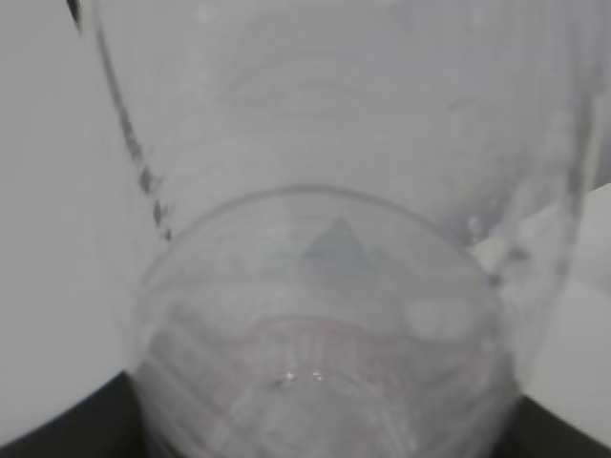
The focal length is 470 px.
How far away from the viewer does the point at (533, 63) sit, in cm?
Around 47 cm.
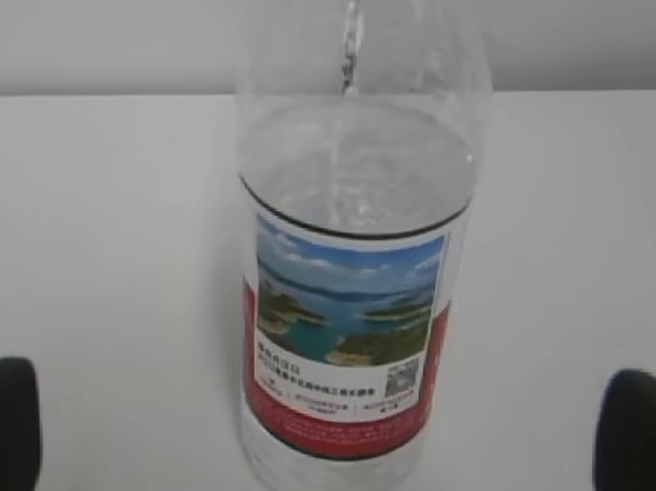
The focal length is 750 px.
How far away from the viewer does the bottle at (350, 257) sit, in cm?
Around 18 cm.
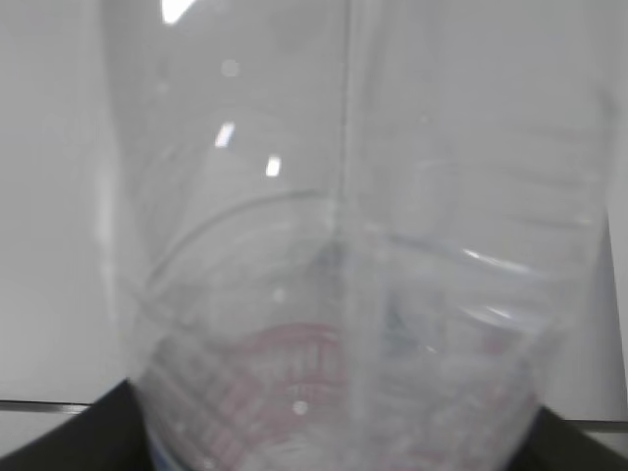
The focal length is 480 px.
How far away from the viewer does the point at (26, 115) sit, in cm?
Around 30 cm.
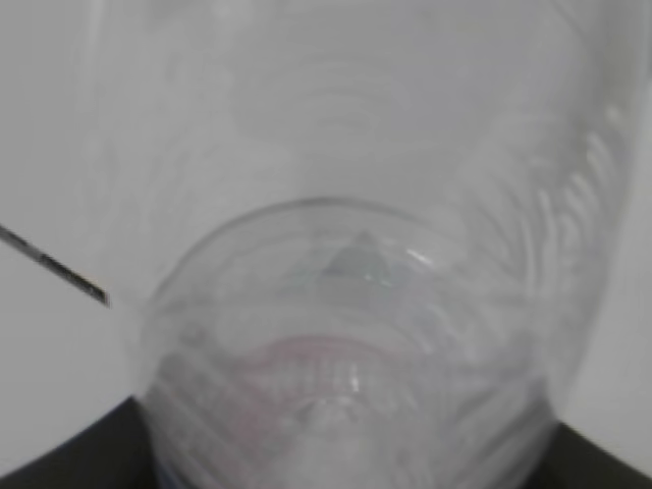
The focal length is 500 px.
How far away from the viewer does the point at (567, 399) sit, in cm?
Around 29 cm.
